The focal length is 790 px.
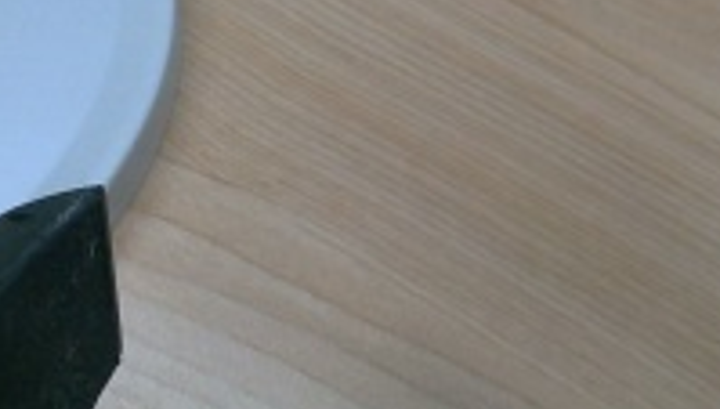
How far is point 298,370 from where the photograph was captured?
0.479 ft

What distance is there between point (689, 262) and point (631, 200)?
18mm

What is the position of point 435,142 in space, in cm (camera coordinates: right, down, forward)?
(1.7, -1.4, 17.7)

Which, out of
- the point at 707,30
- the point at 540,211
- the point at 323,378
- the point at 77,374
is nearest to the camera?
the point at 77,374

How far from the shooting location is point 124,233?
0.159m

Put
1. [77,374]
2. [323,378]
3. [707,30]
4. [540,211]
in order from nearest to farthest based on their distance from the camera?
[77,374], [323,378], [540,211], [707,30]

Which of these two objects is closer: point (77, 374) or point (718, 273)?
point (77, 374)

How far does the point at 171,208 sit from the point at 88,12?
0.171ft

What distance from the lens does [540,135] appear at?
0.181 metres

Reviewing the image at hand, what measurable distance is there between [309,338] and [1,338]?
0.269ft

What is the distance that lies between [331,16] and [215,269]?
75 mm

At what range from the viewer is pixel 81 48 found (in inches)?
6.77

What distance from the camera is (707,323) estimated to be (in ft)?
0.518

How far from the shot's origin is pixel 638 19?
20.5 centimetres

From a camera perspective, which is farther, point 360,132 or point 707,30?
point 707,30

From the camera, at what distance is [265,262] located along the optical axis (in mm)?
157

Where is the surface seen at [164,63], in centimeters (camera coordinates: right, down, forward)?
(-4.2, -3.1, 17.1)

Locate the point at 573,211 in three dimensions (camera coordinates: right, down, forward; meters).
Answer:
(0.047, 0.001, 0.170)

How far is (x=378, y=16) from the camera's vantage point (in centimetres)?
19.7

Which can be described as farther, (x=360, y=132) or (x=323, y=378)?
(x=360, y=132)

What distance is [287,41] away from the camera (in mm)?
190

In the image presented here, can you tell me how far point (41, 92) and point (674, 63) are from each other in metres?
0.151

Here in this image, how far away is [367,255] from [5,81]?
84 mm
